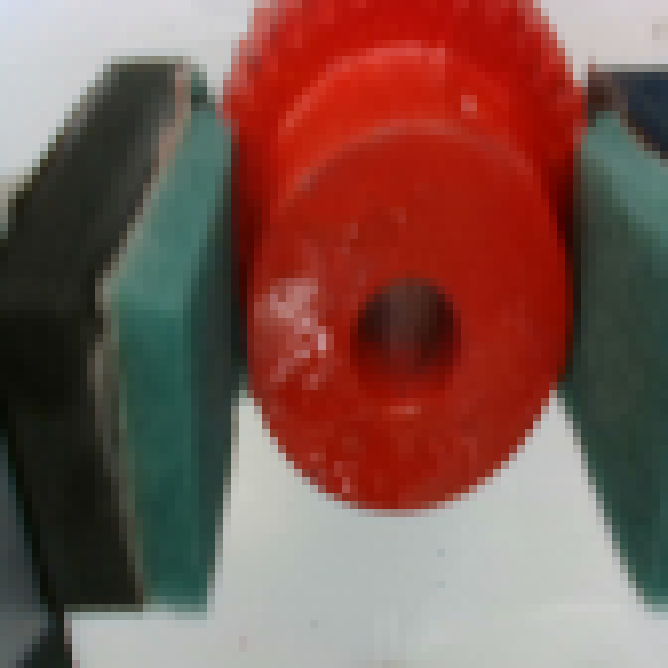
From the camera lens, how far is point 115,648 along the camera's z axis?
1.093ft

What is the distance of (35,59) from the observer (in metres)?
0.28

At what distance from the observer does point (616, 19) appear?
10.89 inches

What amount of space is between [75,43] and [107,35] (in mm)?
18

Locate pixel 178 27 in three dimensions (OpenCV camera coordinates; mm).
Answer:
(-82, -158, 283)

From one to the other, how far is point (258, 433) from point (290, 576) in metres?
0.09

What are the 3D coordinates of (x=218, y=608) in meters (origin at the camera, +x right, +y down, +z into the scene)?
(-0.069, 0.159, 0.326)

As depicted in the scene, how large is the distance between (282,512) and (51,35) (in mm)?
277

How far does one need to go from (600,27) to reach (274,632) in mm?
384

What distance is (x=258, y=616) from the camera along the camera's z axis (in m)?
0.33

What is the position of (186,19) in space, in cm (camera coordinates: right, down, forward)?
(-7.8, -16.2, 28.3)

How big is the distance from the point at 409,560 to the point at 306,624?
7.4cm

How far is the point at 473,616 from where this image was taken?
35.2 centimetres

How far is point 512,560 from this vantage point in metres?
0.34

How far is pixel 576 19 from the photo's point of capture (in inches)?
10.85

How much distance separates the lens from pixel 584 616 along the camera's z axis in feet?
1.19

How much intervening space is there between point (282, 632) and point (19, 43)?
14.21 inches

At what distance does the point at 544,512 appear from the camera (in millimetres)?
331
